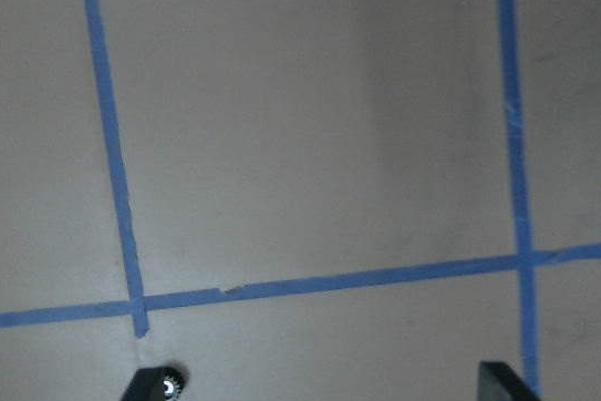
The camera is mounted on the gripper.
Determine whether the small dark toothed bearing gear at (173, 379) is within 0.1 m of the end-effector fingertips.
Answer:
no
